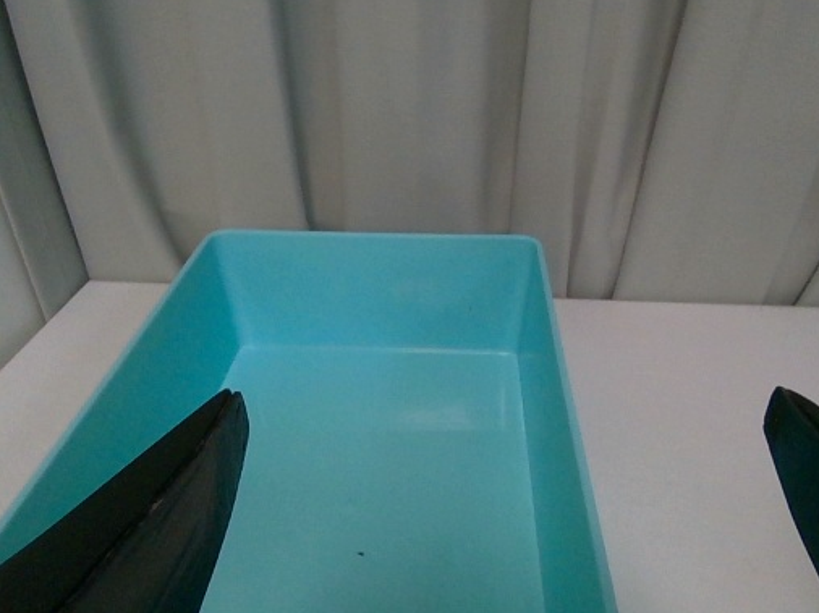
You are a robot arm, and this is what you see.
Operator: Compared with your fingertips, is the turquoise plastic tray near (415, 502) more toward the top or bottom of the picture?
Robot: bottom
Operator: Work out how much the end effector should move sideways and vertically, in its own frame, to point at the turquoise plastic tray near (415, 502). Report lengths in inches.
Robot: left by 0.9 in, then down by 9.9 in
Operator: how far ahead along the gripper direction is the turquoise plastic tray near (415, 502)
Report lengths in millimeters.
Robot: 186 mm
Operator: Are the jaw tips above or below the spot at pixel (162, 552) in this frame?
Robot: above
